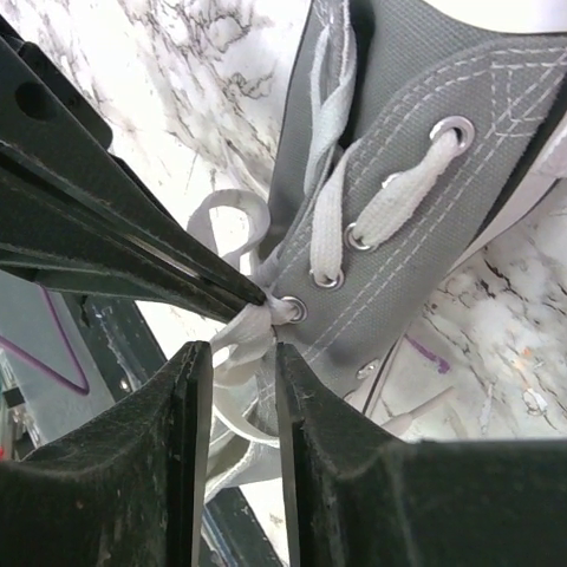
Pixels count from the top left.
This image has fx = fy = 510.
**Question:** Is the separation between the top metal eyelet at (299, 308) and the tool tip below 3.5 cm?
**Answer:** Yes

